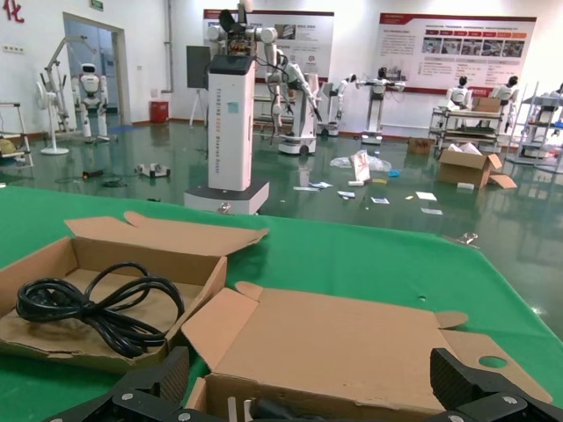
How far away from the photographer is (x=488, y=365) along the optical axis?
385 millimetres

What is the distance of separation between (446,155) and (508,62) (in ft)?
9.38

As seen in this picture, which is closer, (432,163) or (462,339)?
(462,339)

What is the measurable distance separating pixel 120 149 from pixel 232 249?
18.037 feet

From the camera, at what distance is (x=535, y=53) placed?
18.433 feet

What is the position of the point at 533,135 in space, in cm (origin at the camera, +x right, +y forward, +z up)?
(373.9, 509.4, 115.5)

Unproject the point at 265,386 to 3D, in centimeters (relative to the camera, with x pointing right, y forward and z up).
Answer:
(-1.5, 28.0, -14.2)

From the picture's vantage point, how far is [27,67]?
187.95 inches

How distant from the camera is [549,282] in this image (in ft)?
7.11

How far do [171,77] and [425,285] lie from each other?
25.001 ft

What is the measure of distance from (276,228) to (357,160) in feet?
12.06

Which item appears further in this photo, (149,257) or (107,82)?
(107,82)

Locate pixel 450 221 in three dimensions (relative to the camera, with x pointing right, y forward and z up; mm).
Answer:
(1503, 3079, -81)

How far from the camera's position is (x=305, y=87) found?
182.53 inches

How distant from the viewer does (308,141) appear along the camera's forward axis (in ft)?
16.76

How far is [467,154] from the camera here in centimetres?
417.3

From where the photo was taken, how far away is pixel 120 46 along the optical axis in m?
6.10

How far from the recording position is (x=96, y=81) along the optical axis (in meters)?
5.39

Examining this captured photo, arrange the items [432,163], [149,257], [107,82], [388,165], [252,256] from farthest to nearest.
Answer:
1. [107,82]
2. [432,163]
3. [388,165]
4. [252,256]
5. [149,257]

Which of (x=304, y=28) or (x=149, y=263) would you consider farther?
(x=304, y=28)

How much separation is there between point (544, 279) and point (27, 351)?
8.892ft

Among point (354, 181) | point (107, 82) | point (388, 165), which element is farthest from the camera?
point (107, 82)

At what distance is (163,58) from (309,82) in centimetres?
359.1
